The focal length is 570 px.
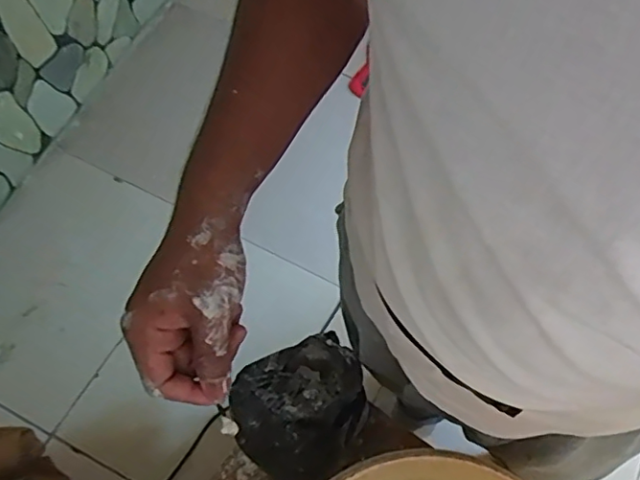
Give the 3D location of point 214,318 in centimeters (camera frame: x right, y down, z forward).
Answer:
(-6.3, 4.8, 36.1)

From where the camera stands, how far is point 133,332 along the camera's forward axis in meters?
0.364

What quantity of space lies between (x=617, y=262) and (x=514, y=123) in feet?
0.230

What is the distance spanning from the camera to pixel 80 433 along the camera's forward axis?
50.09 inches

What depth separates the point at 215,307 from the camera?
0.361 m

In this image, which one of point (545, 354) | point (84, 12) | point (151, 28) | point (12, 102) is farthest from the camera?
point (151, 28)

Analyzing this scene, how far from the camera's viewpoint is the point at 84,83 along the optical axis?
1653 millimetres

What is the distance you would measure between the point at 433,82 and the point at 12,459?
1.220 metres

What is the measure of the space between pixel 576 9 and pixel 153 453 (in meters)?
1.303

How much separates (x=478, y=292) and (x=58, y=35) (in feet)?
5.018

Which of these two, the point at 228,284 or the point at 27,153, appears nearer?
the point at 228,284

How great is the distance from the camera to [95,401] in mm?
1315

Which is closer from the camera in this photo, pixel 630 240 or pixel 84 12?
pixel 630 240

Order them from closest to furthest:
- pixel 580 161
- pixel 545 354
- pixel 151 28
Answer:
1. pixel 580 161
2. pixel 545 354
3. pixel 151 28

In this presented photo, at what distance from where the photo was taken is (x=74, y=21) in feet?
5.156

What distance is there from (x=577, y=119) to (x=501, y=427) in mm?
350

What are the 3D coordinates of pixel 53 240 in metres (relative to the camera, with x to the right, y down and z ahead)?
(-0.673, 0.003, 1.575)

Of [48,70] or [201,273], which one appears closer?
[201,273]

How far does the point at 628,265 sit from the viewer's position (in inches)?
8.52

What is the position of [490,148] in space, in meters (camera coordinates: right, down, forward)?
(0.072, -0.039, 0.236)

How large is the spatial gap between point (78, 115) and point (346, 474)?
1.436m

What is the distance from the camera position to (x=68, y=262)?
1.575 metres

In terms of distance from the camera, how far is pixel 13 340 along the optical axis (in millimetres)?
1387
